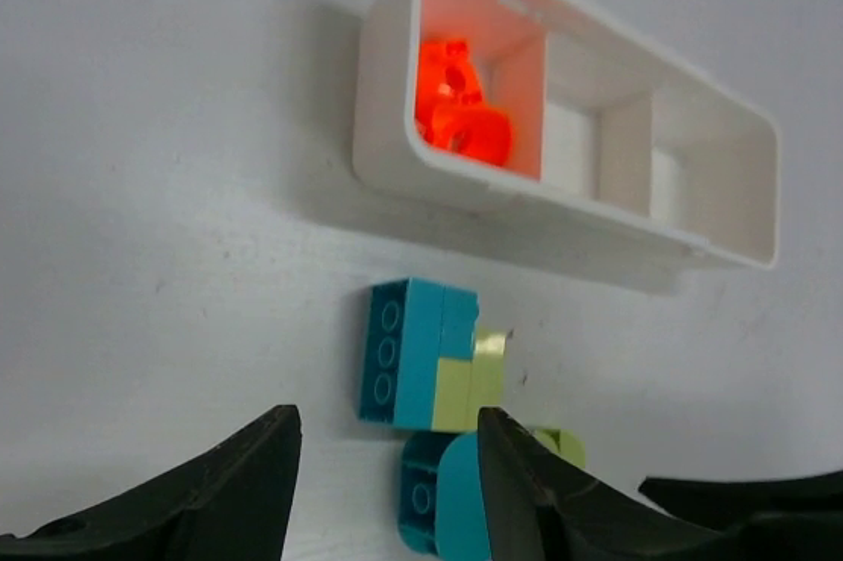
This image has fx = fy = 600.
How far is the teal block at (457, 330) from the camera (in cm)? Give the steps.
Physical span: about 3.1 cm
Endpoints: (454, 358), (463, 289)
Span in pixels = sqrt((463 - 454)^2 + (358 - 289)^2) = 70 px
Depth = focal length * physical span / span in pixels = 600 * 3.1 / 70 = 26.6 cm
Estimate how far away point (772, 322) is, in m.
0.49
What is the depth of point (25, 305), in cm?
19.8
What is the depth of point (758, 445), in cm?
47.5
